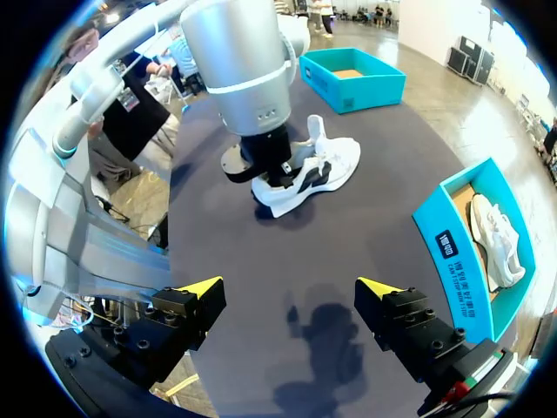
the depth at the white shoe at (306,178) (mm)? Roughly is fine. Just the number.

378

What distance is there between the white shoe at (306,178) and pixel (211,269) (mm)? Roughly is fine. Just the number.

309

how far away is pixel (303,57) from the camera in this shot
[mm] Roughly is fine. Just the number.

551

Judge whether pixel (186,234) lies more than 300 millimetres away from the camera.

yep

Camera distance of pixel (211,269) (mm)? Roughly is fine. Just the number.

405

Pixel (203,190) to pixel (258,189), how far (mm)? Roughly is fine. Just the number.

251

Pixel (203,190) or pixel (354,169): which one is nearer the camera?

pixel (354,169)

